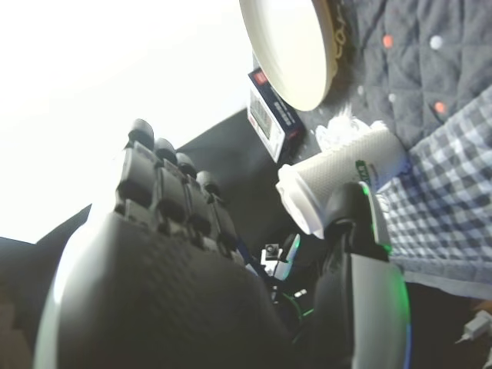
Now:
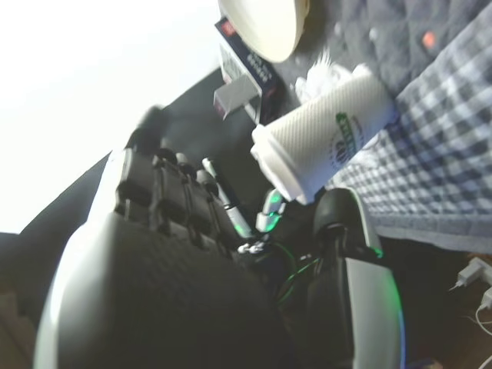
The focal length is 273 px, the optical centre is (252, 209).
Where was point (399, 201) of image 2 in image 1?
[408, 245]
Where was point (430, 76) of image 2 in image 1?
[440, 136]
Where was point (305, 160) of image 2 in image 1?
[327, 199]
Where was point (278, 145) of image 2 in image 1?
[304, 184]
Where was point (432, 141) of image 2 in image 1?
[440, 191]
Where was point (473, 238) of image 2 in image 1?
[479, 285]
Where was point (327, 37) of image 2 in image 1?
[350, 95]
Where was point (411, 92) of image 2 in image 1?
[423, 148]
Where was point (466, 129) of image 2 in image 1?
[470, 183]
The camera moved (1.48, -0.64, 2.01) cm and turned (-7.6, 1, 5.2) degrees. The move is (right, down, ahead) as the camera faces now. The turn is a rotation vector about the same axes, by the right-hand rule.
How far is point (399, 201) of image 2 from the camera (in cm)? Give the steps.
In image 1: (408, 245)
Lens distortion: too large to triangulate
Depth by eye ≈ 27.9 cm
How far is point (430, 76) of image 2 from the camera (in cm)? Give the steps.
In image 1: (440, 136)
Lens distortion: too large to triangulate
Depth by eye ≈ 15.2 cm
